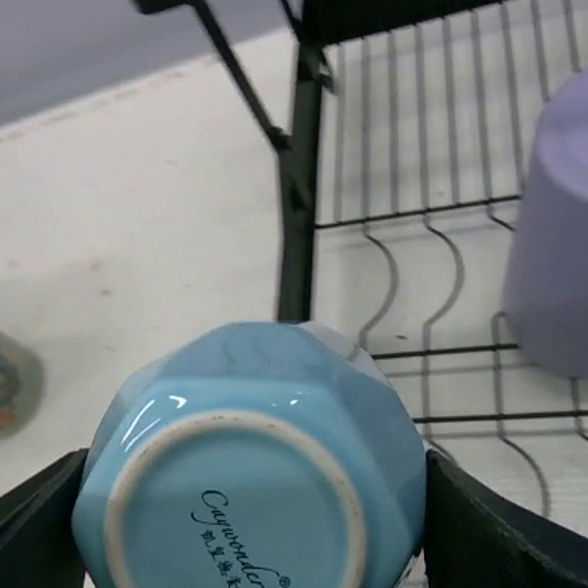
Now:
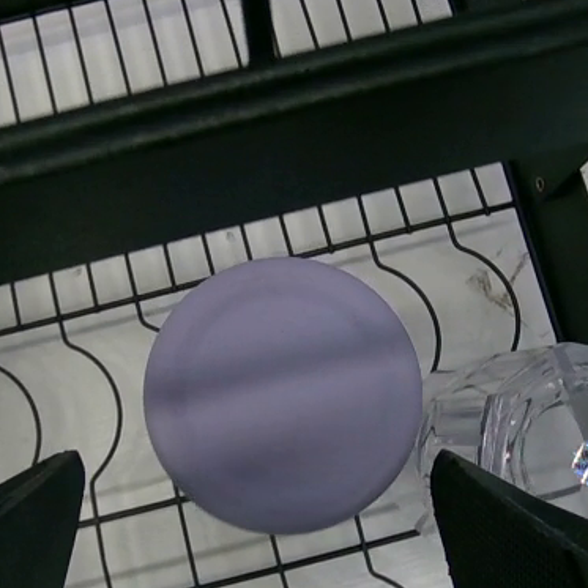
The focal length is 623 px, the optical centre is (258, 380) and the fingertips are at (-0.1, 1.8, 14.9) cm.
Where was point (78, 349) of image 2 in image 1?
[436, 232]
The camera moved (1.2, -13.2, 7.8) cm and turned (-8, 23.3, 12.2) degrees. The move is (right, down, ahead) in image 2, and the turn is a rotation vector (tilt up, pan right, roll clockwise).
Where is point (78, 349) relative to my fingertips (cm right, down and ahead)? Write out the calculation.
Same point in image 1: (436, 232)
Lens distortion: small
Without the rotation = (436, 232) rotated by (8, -23.3, -12.2) degrees = (136, 132)
Disparity in y = 132 - 349 = -217 px
Pixels from centre = 132 - 380 = -248 px
Depth = (focal length * move down - pixels from centre * move ahead) / disparity = (623 * (-13.2) - (-248) * 7.8) / (-217) = (-8223.6 - (-1934.4)) / (-217) = -6289.2 / (-217) = 29.0 cm
Right of the camera = (x - centre x) * depth / focal length = (78 - 258) * 29.0 / 623 = -8.4 cm
Down from the camera = (y - centre y) * depth / focal length = (349 - 380) * 29.0 / 623 = -1.4 cm
From the fingertips = (right, down, depth) - fingertips = (-8.4, -1.4, 29.0) - (-0.1, 1.8, 14.9) = (-8.3, -3.2, 14.1) cm
Would the fingertips close on that exact spot? no
